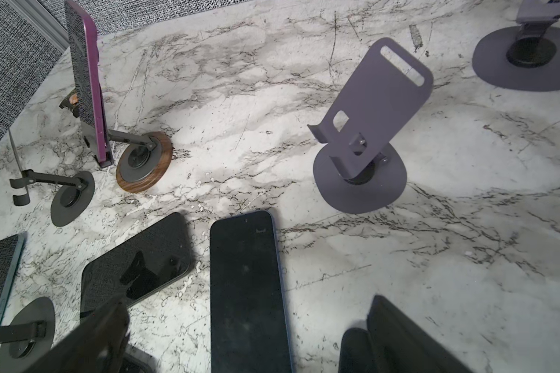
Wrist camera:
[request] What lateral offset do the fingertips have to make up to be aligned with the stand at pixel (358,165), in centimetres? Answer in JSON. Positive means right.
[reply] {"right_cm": 8.3}
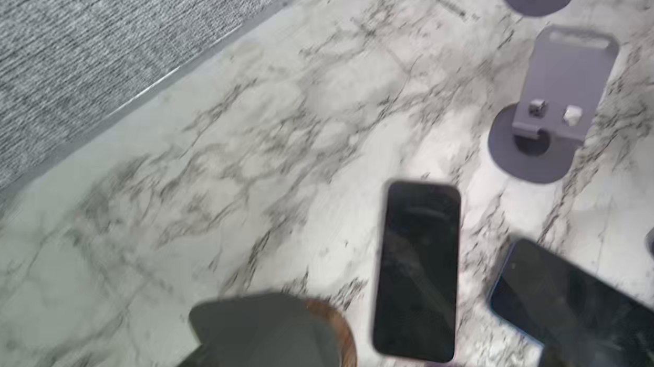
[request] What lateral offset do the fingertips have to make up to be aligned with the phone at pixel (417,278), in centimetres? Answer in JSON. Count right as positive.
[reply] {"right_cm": 4.1}
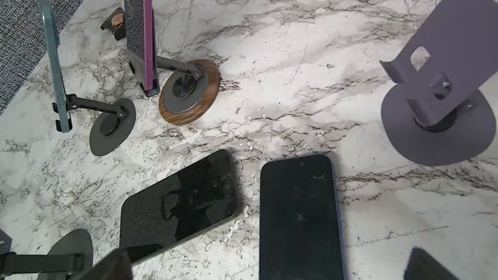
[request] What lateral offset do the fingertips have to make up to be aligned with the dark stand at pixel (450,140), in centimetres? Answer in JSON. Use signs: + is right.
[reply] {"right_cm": 14.8}
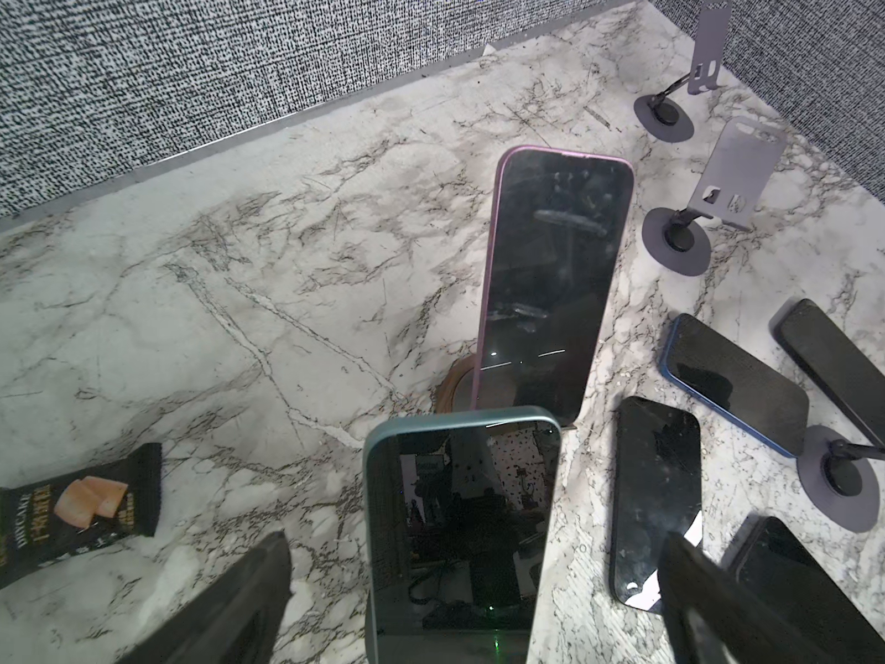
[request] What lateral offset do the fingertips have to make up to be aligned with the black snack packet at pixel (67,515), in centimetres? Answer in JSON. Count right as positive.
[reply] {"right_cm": -22.1}
